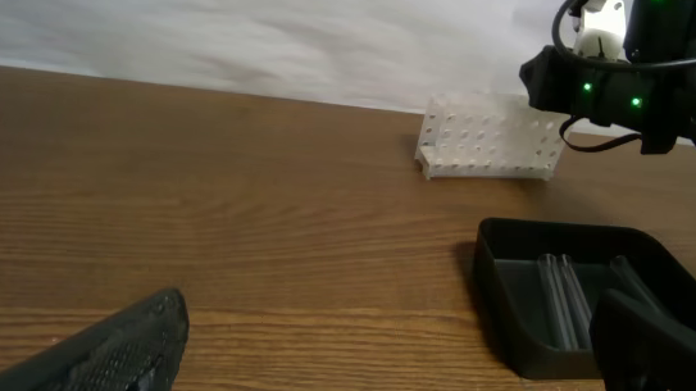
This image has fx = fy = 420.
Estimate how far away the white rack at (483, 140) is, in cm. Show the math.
Physical size ≈ 16.9 cm
Edge pixels: (419, 137), (558, 137)
Size in pixels = 558 - 419 = 139 px
Distance = focal length * physical size / size in pixels = 420 * 16.9 / 139 = 51.1 cm
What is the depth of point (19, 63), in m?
0.545
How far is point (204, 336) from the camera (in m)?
0.276
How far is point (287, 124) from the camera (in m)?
0.556
